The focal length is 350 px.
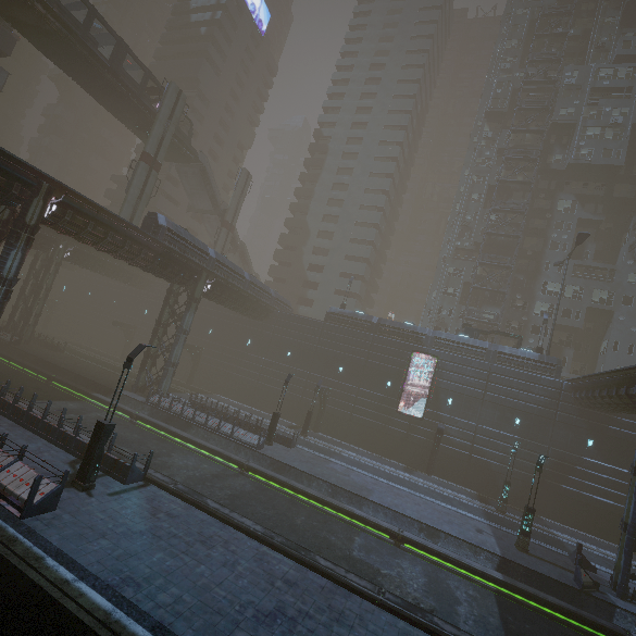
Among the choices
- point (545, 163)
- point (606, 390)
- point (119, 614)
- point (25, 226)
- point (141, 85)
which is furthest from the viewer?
point (545, 163)

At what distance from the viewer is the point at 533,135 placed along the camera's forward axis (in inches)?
1982

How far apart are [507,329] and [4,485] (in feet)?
166

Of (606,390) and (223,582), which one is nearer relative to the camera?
(223,582)

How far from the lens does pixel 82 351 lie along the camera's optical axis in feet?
146

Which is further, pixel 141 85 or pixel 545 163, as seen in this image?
pixel 545 163

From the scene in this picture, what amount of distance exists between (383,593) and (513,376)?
2634 cm

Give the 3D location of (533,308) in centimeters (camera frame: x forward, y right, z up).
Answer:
(4641, 2882, 125)

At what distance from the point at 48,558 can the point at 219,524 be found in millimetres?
5488

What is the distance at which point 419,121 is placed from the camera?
66097mm

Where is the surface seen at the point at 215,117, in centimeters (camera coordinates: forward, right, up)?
(6150, -1781, 3484)

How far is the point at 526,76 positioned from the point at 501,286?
35042 millimetres

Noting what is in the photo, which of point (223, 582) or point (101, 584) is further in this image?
point (223, 582)

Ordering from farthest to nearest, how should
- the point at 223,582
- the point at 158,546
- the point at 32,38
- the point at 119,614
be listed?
the point at 32,38, the point at 158,546, the point at 223,582, the point at 119,614

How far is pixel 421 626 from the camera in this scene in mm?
11762

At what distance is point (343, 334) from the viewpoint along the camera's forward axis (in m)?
39.4

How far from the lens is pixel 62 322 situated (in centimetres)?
5518

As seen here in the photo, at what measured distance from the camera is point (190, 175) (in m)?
46.2

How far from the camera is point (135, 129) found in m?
39.5

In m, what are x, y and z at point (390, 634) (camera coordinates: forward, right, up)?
(9.93, 2.12, -9.21)

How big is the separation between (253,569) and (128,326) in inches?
1765

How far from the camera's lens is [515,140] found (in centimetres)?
5102

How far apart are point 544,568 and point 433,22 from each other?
79692 millimetres
